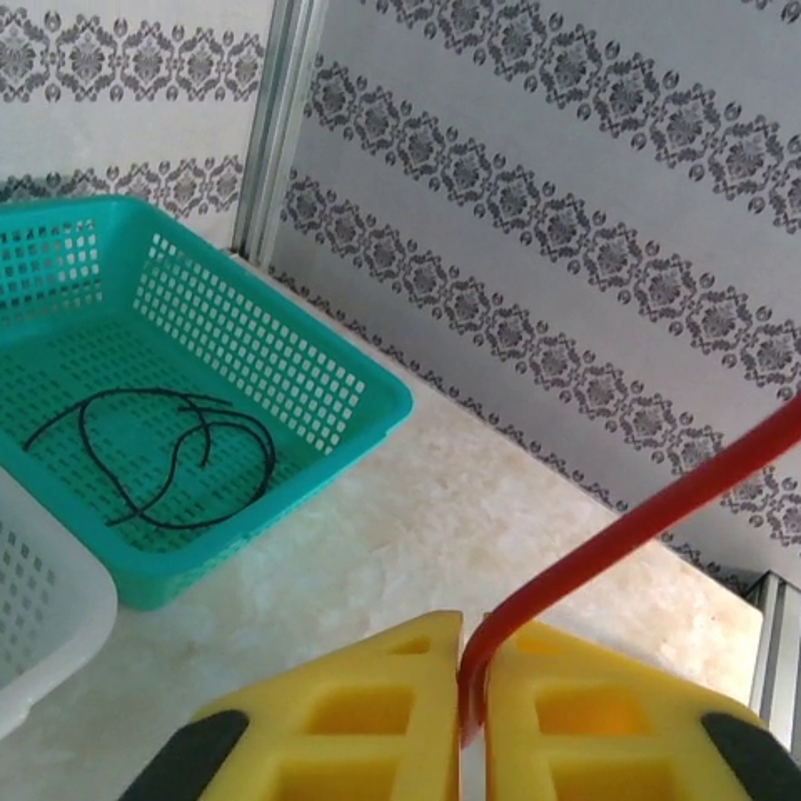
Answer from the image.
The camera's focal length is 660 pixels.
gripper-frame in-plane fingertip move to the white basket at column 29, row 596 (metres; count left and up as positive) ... +0.227, -0.161
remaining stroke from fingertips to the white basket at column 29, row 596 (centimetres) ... 18.5
